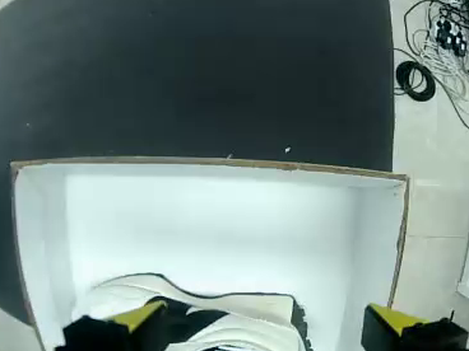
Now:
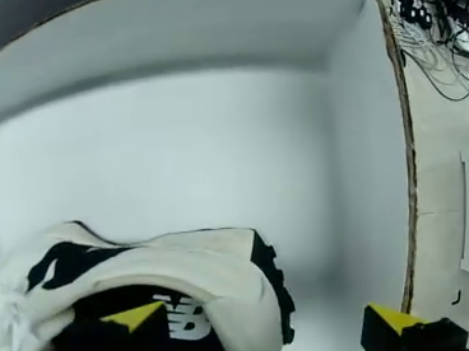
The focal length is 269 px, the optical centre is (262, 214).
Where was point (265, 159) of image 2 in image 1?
[304, 252]
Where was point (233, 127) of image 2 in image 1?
[285, 227]
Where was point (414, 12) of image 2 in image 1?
[451, 38]
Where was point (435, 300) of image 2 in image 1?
[429, 314]
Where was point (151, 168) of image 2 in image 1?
[222, 246]
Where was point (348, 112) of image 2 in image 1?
[366, 238]
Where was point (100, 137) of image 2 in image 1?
[179, 214]
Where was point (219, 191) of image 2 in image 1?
[271, 269]
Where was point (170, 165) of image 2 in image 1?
[237, 247]
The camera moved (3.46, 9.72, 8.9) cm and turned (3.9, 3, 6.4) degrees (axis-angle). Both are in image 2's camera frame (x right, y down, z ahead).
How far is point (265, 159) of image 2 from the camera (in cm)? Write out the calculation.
In image 1: (304, 252)
Lens distortion: small
Corrected for the turn = (304, 252) rotated by (-3.9, -3, -6.4) degrees = (295, 266)
Shift in y = 266 - 159 = 107 px
Pixels from centre = 266 - 214 = 52 px
Depth = (focal length * move down - pixels from centre * move ahead) / shift = (269 * 9.72 - 52 * 8.9) / 107 = (2614.68 - 462.8) / 107 = 2151.88 / 107 = 20.1 cm
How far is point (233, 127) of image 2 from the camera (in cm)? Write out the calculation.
In image 1: (285, 227)
Lens distortion: small
Corrected for the turn = (285, 227) rotated by (-3.9, -3, -6.4) degrees = (273, 243)
Shift in y = 243 - 127 = 116 px
Pixels from centre = 243 - 214 = 29 px
Depth = (focal length * move down - pixels from centre * move ahead) / shift = (269 * 9.72 - 29 * 8.9) / 116 = (2614.68 - 258.1) / 116 = 2356.58 / 116 = 20.3 cm
